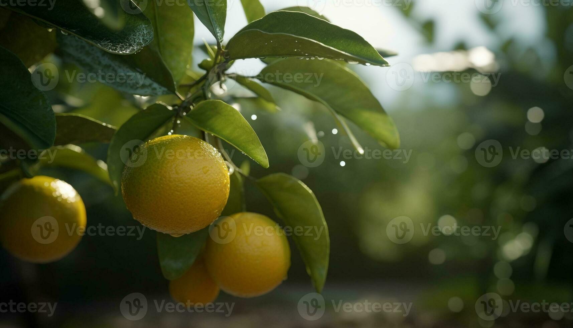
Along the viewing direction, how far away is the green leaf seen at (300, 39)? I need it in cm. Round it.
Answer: 29 cm.
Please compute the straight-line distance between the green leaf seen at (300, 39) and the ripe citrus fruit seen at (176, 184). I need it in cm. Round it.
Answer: 11 cm
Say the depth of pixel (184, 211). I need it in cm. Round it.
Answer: 33 cm or so.
